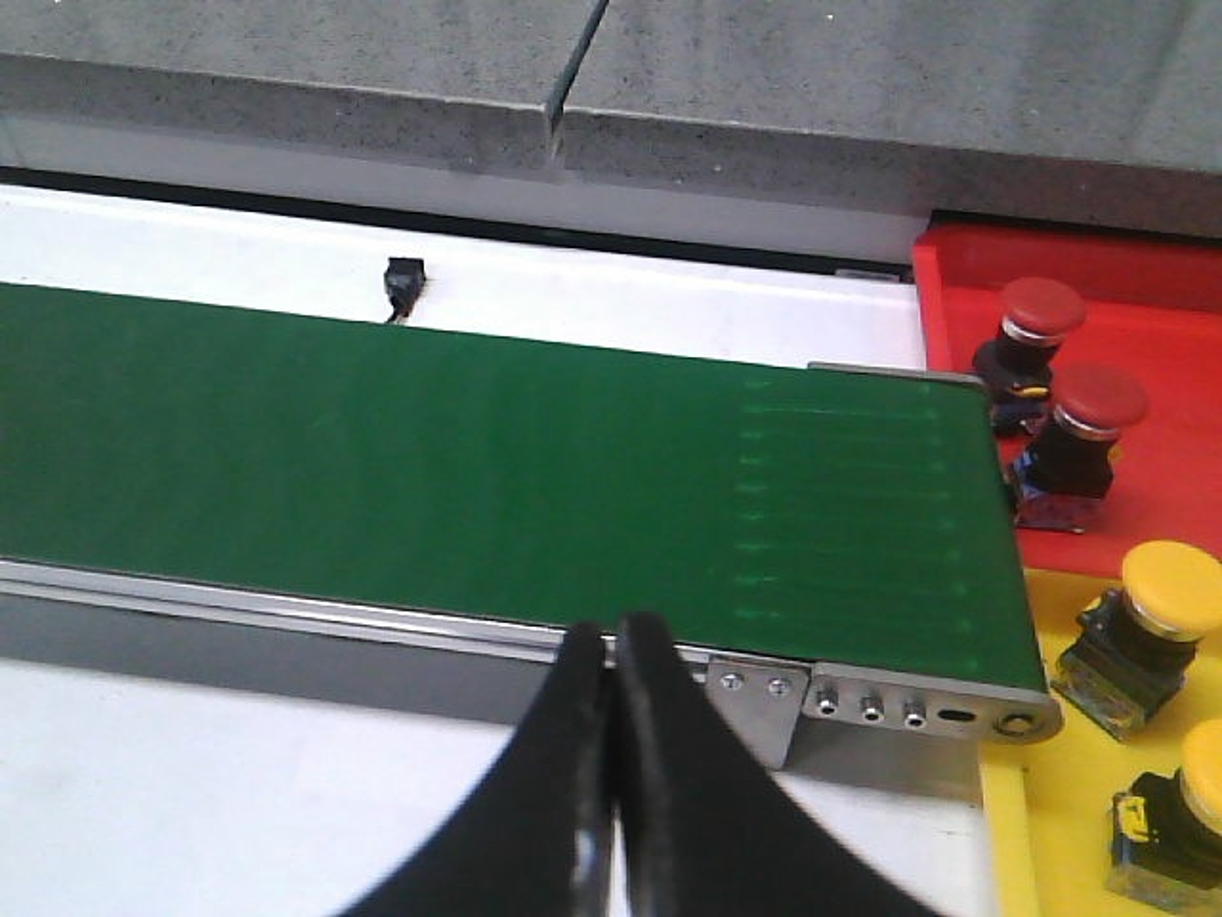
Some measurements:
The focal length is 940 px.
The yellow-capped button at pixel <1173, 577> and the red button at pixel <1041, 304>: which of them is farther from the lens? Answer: The red button.
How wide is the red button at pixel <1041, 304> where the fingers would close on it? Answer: 34 mm.
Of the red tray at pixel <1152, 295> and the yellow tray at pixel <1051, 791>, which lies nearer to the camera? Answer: The yellow tray.
